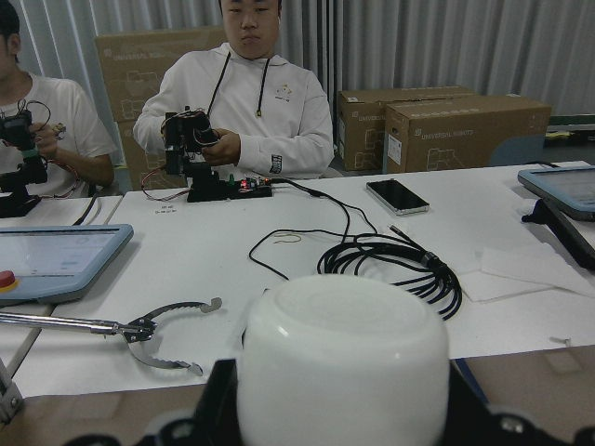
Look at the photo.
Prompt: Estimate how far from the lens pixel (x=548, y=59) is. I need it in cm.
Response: 324.2 centimetres.

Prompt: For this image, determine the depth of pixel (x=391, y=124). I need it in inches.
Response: 106.0 inches.

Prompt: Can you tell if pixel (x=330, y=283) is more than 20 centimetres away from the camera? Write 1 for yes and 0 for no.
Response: 0

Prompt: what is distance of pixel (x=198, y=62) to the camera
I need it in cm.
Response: 133.9 centimetres.

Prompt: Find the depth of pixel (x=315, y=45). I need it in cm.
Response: 297.0 centimetres.

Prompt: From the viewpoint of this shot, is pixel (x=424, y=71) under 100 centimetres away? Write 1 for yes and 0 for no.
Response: 0

